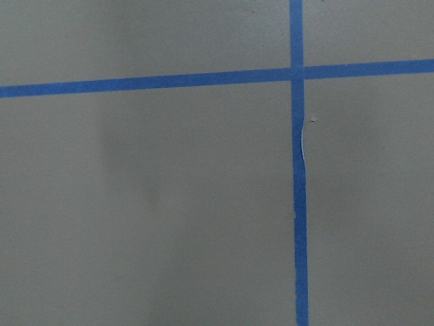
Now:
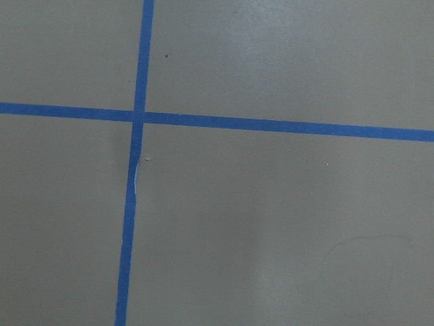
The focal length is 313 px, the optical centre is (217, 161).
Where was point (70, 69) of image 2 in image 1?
[213, 30]
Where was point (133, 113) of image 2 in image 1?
[292, 69]
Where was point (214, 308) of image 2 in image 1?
[408, 278]
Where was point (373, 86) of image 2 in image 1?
out of view
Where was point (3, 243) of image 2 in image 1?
[163, 228]
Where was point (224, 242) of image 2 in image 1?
[412, 204]
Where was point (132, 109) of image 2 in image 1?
[290, 66]
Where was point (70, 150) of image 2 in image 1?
[224, 120]
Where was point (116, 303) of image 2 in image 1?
[296, 282]
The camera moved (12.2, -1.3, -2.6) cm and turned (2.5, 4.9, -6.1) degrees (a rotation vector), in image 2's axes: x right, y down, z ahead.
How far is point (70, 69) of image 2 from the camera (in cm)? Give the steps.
In image 1: (213, 30)
Lens distortion: small
Without the rotation = (213, 30) rotated by (-2.5, -4.9, 6.1) degrees = (200, 44)
Parallax in x = 200 - 70 = 130 px
Pixels from centre = 200 - 217 = -17 px
Depth = (focal length × move right - pixels from centre × move ahead) / parallax = (313 × 12.2 - (-17) × (-2.6)) / 130 = (3818.6 - 44.2) / 130 = 3774.4 / 130 = 29.0 cm
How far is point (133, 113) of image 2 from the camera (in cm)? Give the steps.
In image 1: (292, 69)
Lens distortion: small
Without the rotation = (292, 69) rotated by (-2.5, -4.9, 6.1) degrees = (272, 92)
Parallax in x = 272 - 133 = 139 px
Pixels from centre = 272 - 217 = 55 px
Depth = (focal length × move right - pixels from centre × move ahead) / parallax = (313 × 12.2 - 55 × (-2.6)) / 139 = (3818.6 - (-143)) / 139 = 3961.6 / 139 = 28.5 cm
